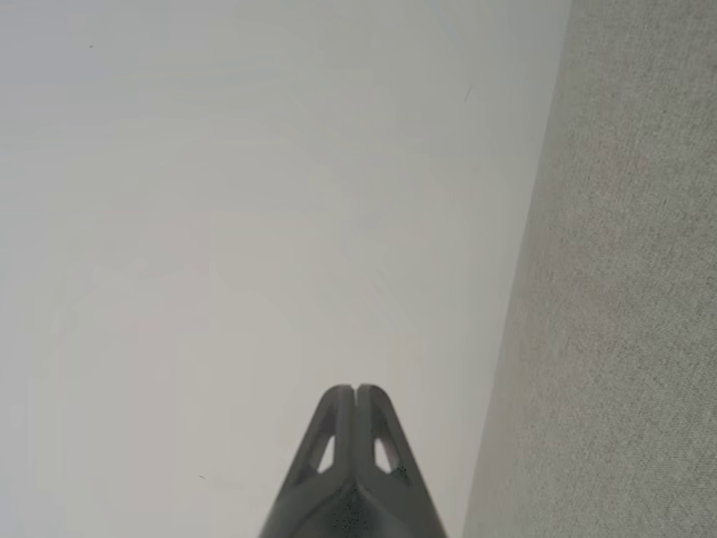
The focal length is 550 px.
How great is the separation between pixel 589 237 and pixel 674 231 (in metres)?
0.07

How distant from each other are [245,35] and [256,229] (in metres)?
0.17

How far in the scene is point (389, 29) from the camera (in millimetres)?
504

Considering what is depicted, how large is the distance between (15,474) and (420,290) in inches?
19.94

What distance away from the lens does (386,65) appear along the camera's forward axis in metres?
0.52

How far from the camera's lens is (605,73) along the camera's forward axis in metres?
0.28

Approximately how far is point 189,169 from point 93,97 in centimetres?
9.7

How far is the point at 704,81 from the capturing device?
193mm

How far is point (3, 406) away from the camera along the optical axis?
57.6 cm

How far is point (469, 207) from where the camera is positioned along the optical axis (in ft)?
1.82

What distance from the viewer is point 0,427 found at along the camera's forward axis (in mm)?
581

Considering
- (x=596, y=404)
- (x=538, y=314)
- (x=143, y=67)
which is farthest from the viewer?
(x=143, y=67)

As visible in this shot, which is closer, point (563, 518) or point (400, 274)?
point (563, 518)

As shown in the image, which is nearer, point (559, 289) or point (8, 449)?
point (559, 289)

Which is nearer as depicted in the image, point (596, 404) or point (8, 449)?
point (596, 404)

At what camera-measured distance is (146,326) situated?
1.830ft

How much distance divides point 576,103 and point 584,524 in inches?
8.85

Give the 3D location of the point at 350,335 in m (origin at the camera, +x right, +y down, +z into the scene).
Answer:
(-0.009, 0.071, 0.581)

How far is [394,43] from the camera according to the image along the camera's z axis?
50.9cm

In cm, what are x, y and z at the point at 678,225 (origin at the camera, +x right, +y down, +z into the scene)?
(11.6, -1.6, 20.2)

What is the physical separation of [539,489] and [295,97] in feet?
1.27

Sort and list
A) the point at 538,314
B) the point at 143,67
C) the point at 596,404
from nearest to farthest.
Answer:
the point at 596,404, the point at 538,314, the point at 143,67

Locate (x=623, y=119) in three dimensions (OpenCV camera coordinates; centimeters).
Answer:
(11.8, -6.6, 25.0)
